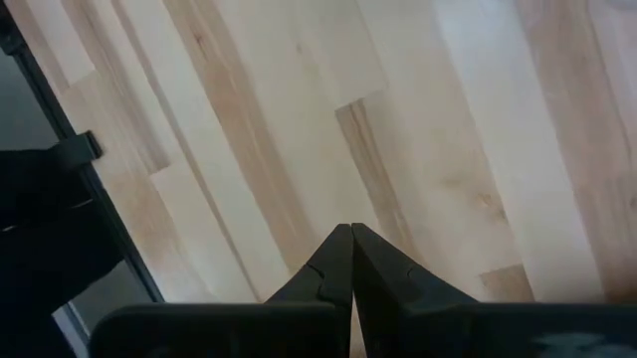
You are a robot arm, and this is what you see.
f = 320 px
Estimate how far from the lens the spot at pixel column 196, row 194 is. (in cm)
28.3 cm or so.

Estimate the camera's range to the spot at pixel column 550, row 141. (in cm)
21.2 cm or so.

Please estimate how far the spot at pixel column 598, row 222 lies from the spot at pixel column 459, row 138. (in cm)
approx 10.9 cm

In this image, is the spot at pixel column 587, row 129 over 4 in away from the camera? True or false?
true

